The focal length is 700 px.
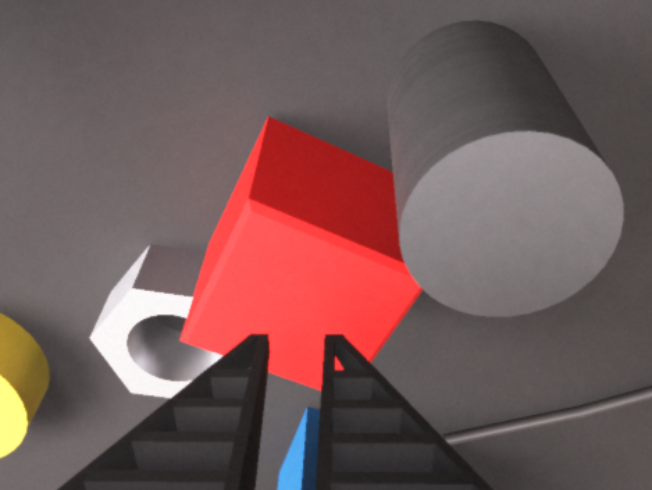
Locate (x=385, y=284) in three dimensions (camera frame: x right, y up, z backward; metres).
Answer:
(0.013, -0.008, -0.148)

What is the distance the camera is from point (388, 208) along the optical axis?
0.16m

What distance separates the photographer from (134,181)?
18.5 cm

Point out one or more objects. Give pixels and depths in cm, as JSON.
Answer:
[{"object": "cube", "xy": [303, 256], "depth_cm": 14.5}, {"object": "cylinder", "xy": [495, 176], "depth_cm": 11.5}, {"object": "nut", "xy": [150, 340], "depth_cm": 20.5}]

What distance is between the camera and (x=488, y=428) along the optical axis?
9.09 inches

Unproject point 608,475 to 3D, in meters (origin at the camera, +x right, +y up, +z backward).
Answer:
(0.101, -0.082, -0.247)

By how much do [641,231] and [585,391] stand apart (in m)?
0.06

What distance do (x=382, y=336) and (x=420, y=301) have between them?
2.00 inches

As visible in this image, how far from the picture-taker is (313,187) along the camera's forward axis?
15.4cm

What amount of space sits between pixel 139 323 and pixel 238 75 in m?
0.08

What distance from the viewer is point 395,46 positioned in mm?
162

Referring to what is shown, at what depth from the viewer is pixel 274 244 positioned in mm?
143

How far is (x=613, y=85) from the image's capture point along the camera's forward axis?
0.542ft

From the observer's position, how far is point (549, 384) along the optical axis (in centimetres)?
22.2
